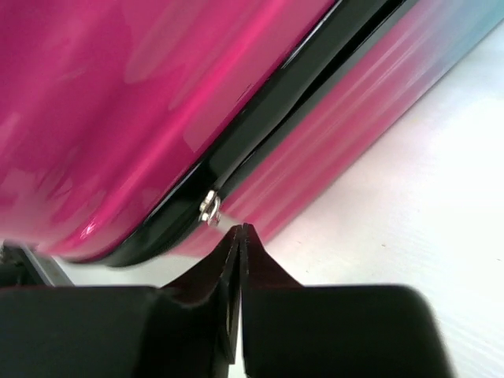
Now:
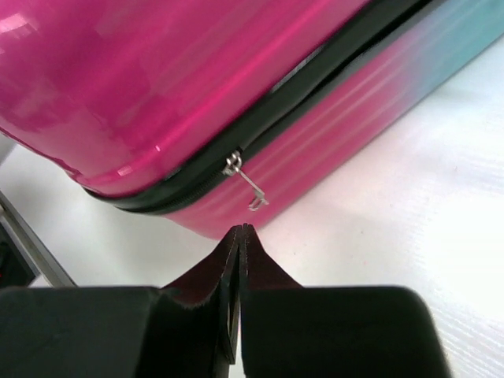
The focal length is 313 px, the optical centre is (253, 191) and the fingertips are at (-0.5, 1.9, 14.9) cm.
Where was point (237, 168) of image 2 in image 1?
[214, 210]
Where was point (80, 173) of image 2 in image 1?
[41, 245]
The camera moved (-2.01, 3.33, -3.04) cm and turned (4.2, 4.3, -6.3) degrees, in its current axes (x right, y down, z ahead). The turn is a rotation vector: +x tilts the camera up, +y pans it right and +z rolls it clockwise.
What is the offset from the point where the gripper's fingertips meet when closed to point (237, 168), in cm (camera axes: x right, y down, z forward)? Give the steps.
Same point in image 1: (214, 210)
Lens distortion: small
Without the rotation = (214, 210) rotated by (-4.2, -4.3, 6.3) degrees = (186, 228)
Disparity in y = 228 - 168 = 60 px
Pixels from centre = 228 - 191 = 37 px
Depth = (focal length * move down - pixels from centre * move ahead) / disparity = (313 * 3.33 - 37 * (-3.04)) / 60 = (1042.29 - (-112.48)) / 60 = 1154.77 / 60 = 19.2 cm
Right of the camera = (x - centre x) * depth / focal length = (237 - 253) * 19.2 / 313 = -1.0 cm
Down from the camera = (y - centre y) * depth / focal length = (168 - 191) * 19.2 / 313 = -1.4 cm
Offset = (right, down, depth) - fingertips = (-1.0, -1.4, 19.2) - (-0.5, 1.9, 14.9) = (-0.5, -3.3, 4.3) cm
Between the fingers? no
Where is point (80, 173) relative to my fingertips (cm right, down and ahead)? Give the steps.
Same point in image 1: (41, 245)
Lens distortion: small
Without the rotation = (41, 245) rotated by (-4.2, -4.3, 6.3) degrees = (-5, 246)
Disparity in x = -5 - 80 = -85 px
Pixels from centre = -5 - 253 = -258 px
Depth = (focal length * move right - pixels from centre * move ahead) / disparity = (313 * (-2.01) - (-258) * (-3.04)) / (-85) = (-629.13 - 784.32) / (-85) = -1413.45 / (-85) = 16.6 cm
Right of the camera = (x - centre x) * depth / focal length = (80 - 253) * 16.6 / 313 = -9.2 cm
Down from the camera = (y - centre y) * depth / focal length = (173 - 191) * 16.6 / 313 = -1.0 cm
Offset = (right, down, depth) - fingertips = (-9.2, -1.0, 16.6) - (-0.5, 1.9, 14.9) = (-8.7, -2.9, 1.7) cm
Between the fingers? no
